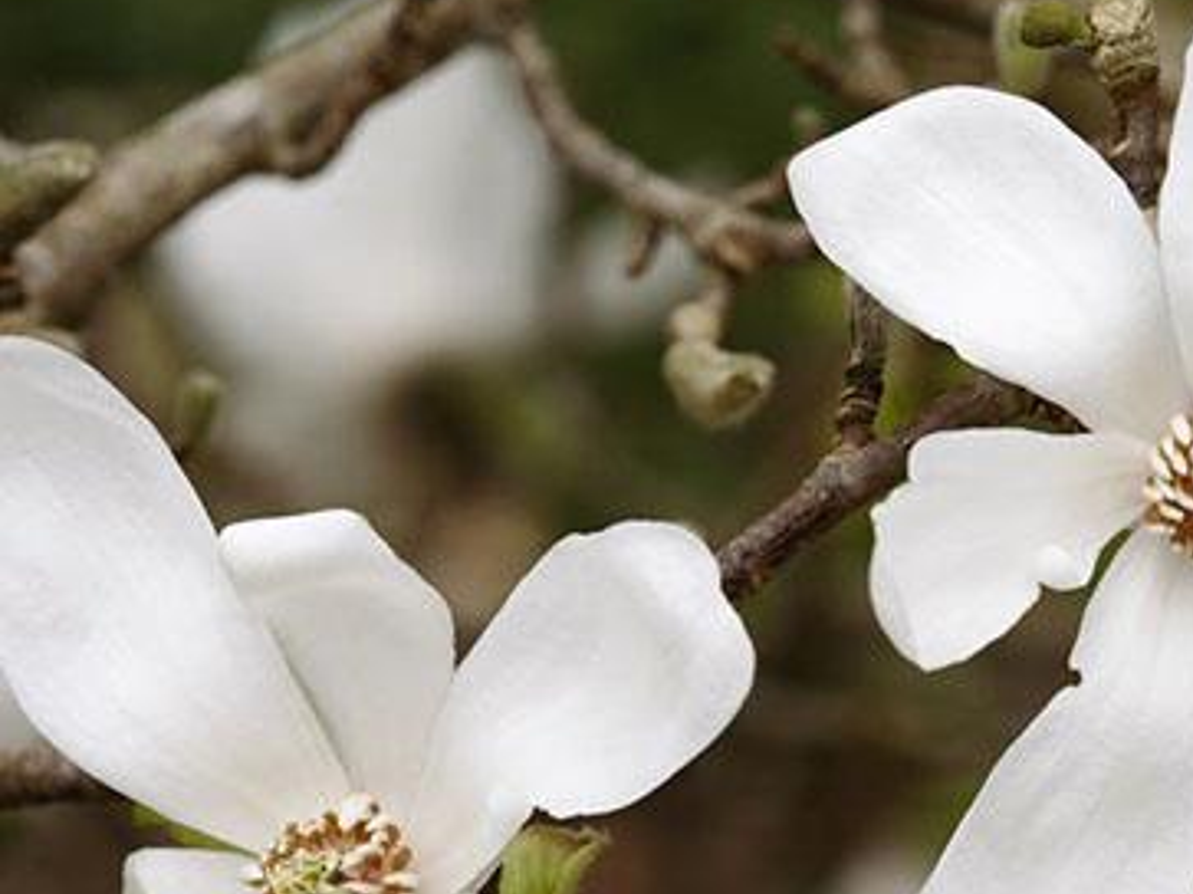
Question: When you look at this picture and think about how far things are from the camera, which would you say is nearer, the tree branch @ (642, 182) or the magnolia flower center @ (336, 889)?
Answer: It's the magnolia flower center.

